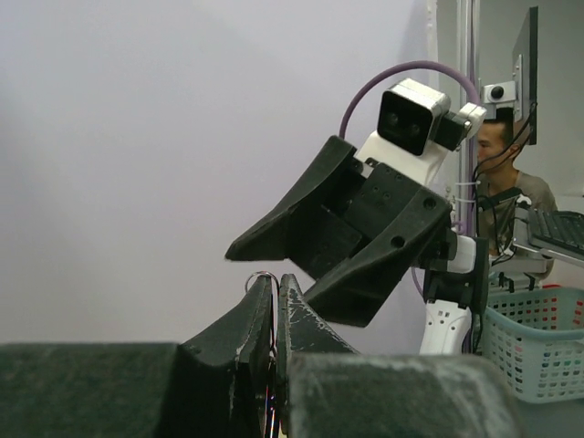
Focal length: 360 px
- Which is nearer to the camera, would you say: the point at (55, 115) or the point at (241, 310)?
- The point at (241, 310) sits closer.
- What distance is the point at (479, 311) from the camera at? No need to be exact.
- Around 552 mm.
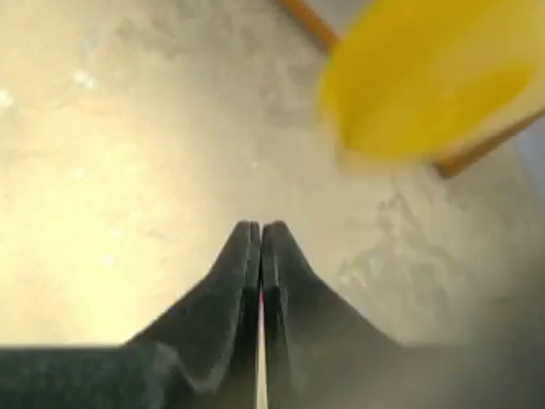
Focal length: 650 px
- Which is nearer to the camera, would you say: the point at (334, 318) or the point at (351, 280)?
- The point at (334, 318) sits closer.
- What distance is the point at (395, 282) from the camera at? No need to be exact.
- Around 579 mm.
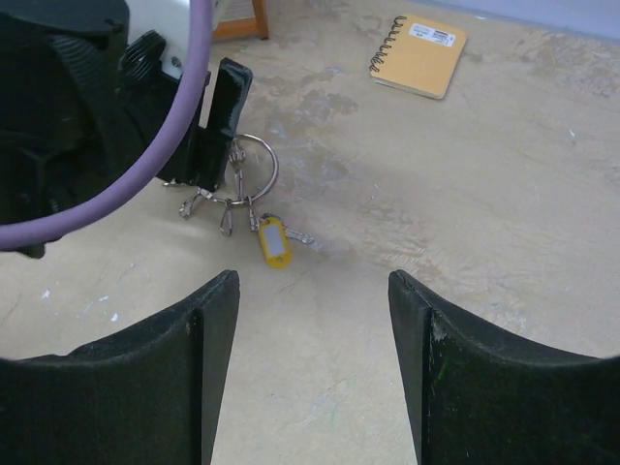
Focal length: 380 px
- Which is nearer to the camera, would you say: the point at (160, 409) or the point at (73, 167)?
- The point at (160, 409) sits closer.
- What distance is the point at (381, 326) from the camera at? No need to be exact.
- Around 311 mm.
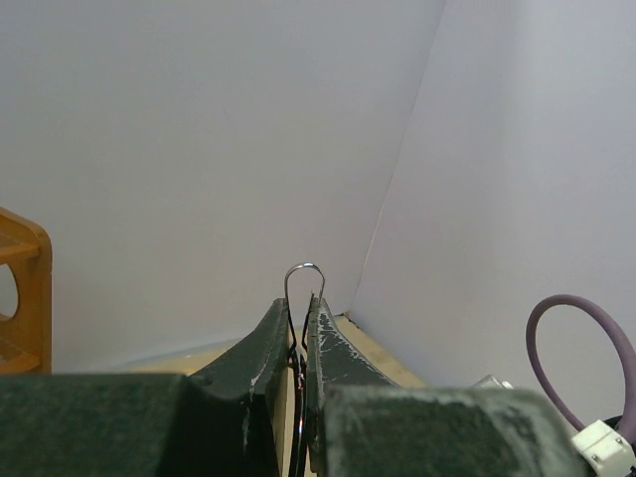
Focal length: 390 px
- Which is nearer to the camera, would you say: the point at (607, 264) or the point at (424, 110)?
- The point at (607, 264) sits closer.
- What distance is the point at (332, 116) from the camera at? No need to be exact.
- Around 739 mm.
